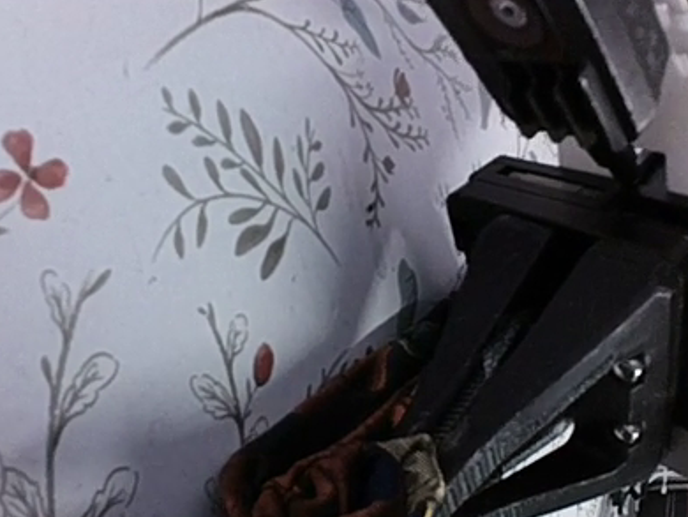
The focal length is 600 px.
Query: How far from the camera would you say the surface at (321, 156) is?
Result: About 5.3 in
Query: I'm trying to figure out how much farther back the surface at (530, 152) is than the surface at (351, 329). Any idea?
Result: About 6.9 in
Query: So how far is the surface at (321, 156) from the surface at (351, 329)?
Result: About 1.6 in
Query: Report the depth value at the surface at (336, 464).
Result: About 3.9 in
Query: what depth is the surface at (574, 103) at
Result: About 3.9 in
